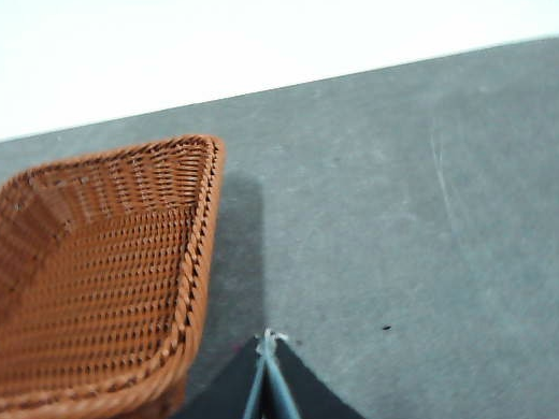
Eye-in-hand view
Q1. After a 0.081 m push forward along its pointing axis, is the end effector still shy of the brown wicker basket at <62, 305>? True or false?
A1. true

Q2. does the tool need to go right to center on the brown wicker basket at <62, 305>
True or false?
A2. false

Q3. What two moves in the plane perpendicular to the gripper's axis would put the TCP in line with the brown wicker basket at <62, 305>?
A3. 0.146 m left, then 0.086 m down

